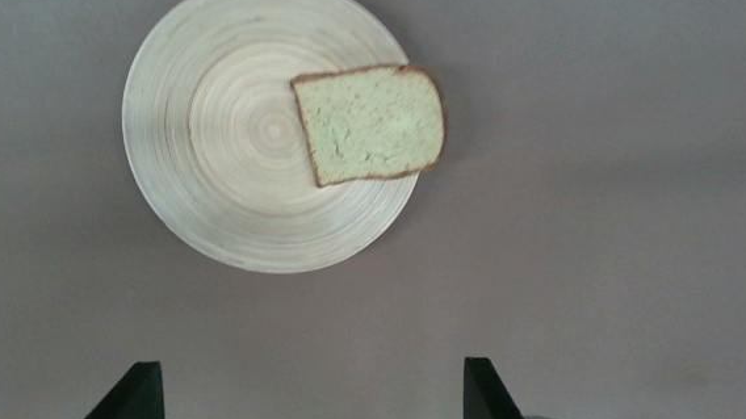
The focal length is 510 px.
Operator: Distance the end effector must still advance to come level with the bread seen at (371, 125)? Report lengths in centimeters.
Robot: about 33.4 cm
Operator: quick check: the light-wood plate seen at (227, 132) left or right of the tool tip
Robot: left
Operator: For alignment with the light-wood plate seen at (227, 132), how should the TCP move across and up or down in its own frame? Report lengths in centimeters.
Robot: left by 11.7 cm and up by 7.6 cm
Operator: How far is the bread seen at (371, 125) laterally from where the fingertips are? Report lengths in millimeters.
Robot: right by 32 mm
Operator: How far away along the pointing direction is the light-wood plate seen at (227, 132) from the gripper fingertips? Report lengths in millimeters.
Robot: about 379 mm
